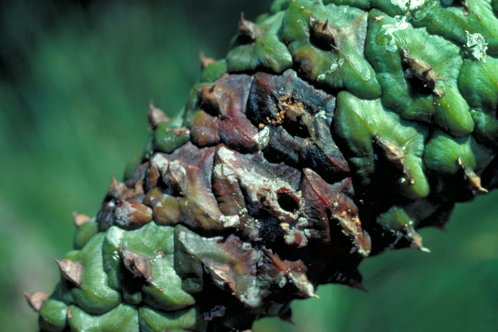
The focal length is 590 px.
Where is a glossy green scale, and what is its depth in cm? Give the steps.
Position in the image: (412, 88)
Opposite edges: (369, 13), (465, 134)
Span in the image = sqrt((465 - 369)^2 + (134 - 13)^2) = 154 px
True span ≈ 1.5 cm
Distance from the camera = focal length * true span / span in the image = 590 * 1.5 / 154 = 5.7 cm
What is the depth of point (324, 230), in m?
0.060
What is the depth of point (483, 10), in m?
0.056
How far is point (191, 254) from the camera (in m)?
0.059
